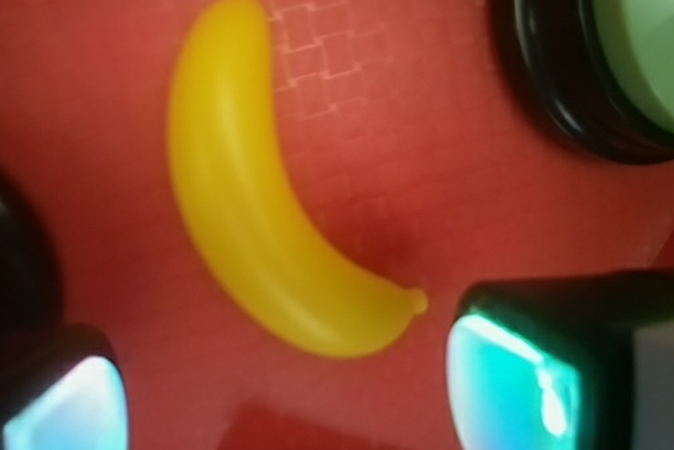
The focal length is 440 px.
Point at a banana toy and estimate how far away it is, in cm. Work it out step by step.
Pixel: (259, 199)
Opposite edges: (183, 46), (360, 357)
Size in the image = √((360 - 183)² + (357 - 46)²) = 358 px
Real size ≈ 8.1 cm
Depth = focal length × real size / size in the image = 440 × 8.1 / 358 = 10.0 cm
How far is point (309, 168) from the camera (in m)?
0.115
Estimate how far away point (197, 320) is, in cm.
12.1
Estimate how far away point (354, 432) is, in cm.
13.4
